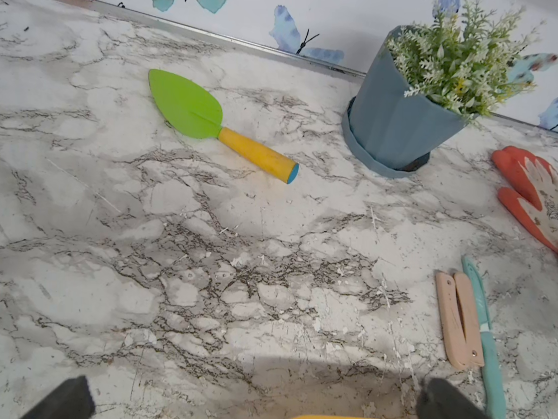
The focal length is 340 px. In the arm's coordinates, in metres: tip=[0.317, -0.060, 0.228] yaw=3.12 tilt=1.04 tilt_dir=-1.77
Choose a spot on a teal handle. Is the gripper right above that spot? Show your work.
Teal handle: at (491, 366)
Going straight down, the gripper lands at: (173, 412)
Gap right in the image: about 0.335 m
Gap up in the image: about 0.040 m
Image right, in the arm's axes = (cos(yaw), sin(yaw)) = (cos(3.12), sin(3.12)) = (-1.000, 0.022)
Image up, in the arm's axes = (-sin(yaw), cos(yaw)) = (-0.022, -1.000)
Move = gap right * image right + gap up * image up = 0.335 * (-1.000, 0.022) + 0.040 * (-0.022, -1.000) = (-0.336, -0.033) m
Target = tip + move = (0.317, -0.060) + (-0.336, -0.033) = (-0.019, -0.093) m
Length of the move = sqrt((-0.336)^2 + (-0.033)^2) = 0.338 m
Lined up (within 0.02 m)? 0.338 >= 0.02, so no
